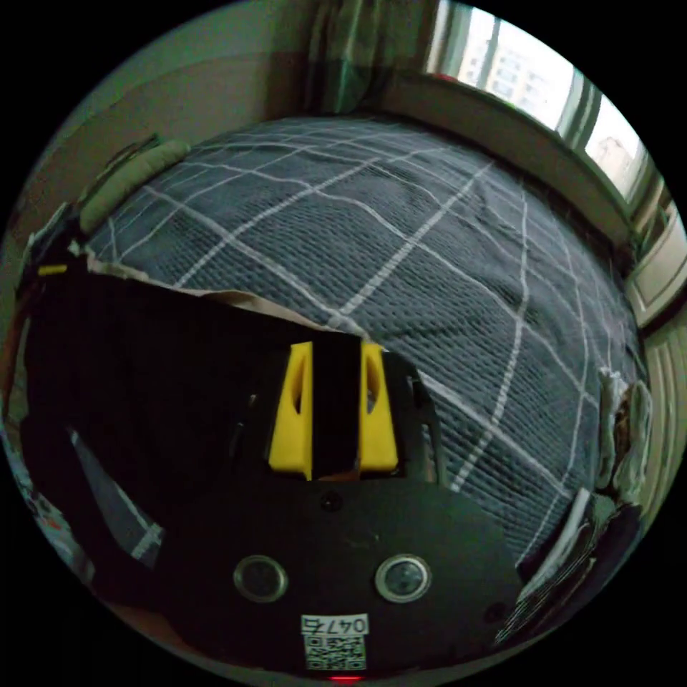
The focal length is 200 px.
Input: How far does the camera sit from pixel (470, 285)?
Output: 27.8 centimeters
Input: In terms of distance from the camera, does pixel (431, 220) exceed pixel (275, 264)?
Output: Yep
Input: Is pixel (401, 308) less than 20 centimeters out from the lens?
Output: Nope
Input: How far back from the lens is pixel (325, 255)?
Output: 26.1 centimeters
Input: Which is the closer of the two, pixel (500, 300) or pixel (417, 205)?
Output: Pixel (500, 300)
